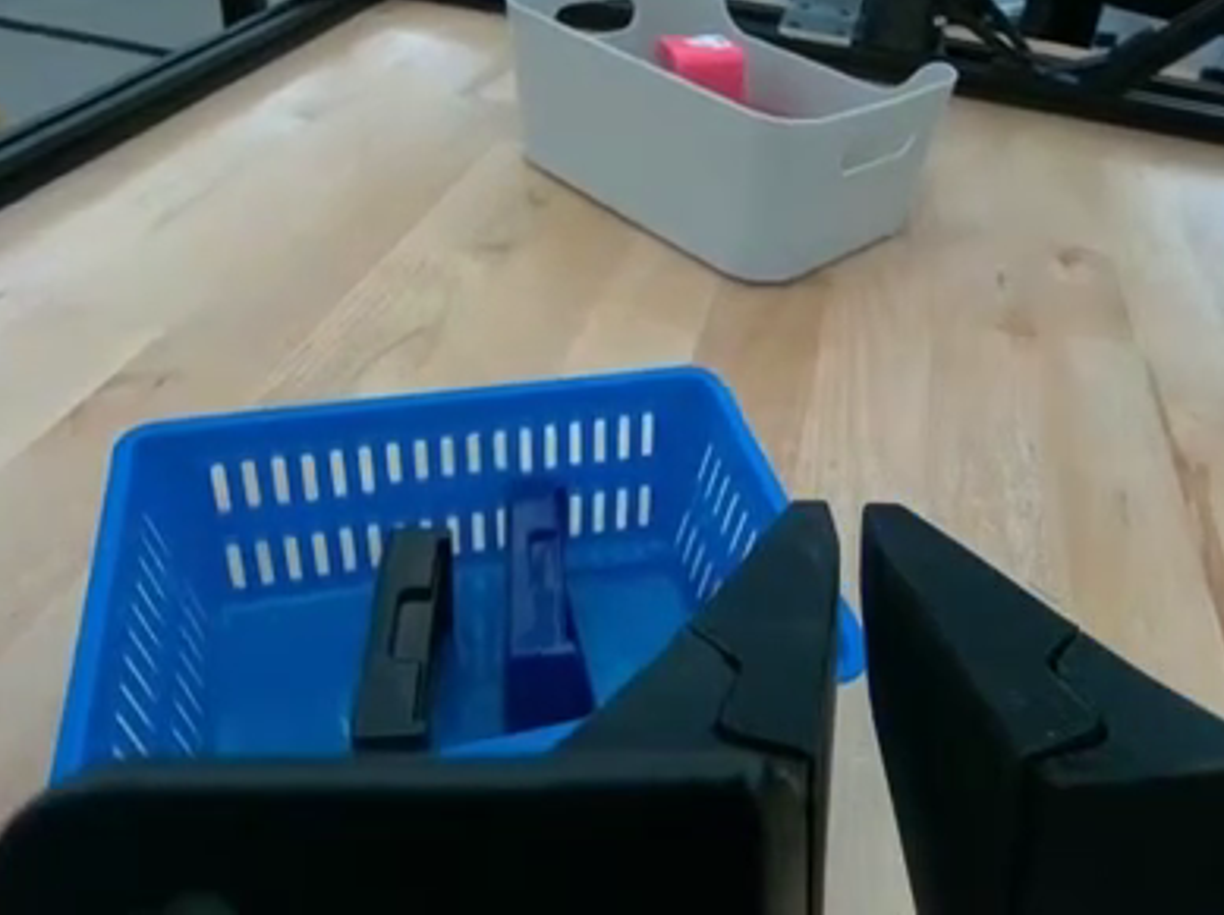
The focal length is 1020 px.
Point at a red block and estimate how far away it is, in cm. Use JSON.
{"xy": [712, 51], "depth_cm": 52.0}
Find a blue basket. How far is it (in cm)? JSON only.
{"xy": [256, 495], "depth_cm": 26.4}
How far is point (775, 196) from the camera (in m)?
0.428
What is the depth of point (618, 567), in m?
0.305
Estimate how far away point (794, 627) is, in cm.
7.6
